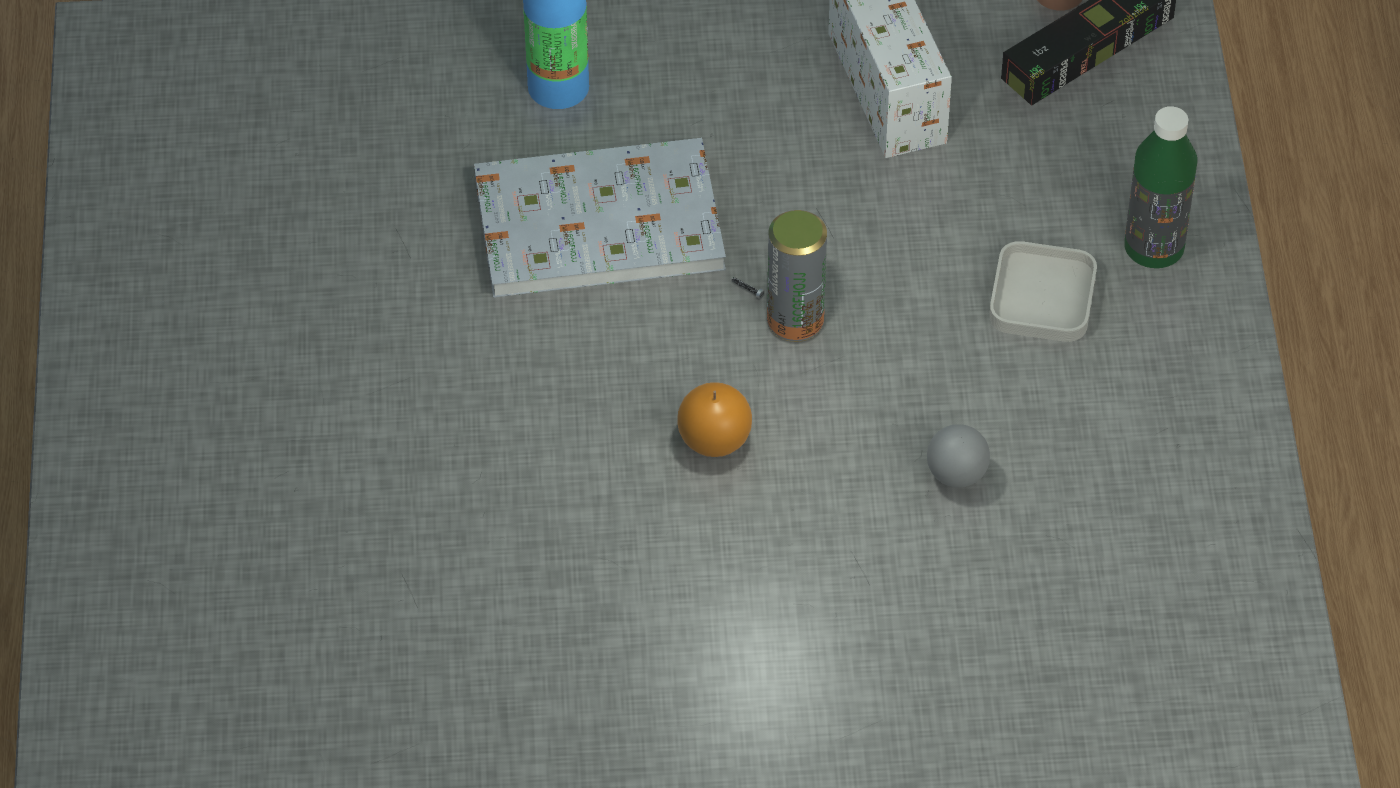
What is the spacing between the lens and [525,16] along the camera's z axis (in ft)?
12.488

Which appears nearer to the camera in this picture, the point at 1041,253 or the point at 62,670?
the point at 62,670

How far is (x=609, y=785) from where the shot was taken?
3414 mm

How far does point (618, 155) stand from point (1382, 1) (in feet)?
4.827

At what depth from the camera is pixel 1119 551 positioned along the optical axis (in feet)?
11.685

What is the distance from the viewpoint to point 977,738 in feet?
11.293

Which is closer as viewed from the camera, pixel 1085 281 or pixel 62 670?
pixel 62 670

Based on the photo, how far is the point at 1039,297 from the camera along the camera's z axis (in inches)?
147.04

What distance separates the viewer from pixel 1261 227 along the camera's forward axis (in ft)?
15.482

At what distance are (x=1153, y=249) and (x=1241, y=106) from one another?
1.141 meters

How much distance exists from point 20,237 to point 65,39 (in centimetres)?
81.0

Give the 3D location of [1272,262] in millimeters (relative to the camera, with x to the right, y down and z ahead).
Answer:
(670, -154, 4686)

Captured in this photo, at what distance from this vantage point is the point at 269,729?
3.449 m

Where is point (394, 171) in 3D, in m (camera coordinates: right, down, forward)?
(-0.293, -0.213, 3.835)

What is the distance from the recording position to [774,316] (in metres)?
3.687

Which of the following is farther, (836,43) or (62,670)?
(836,43)

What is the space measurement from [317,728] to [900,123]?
83.5 centimetres
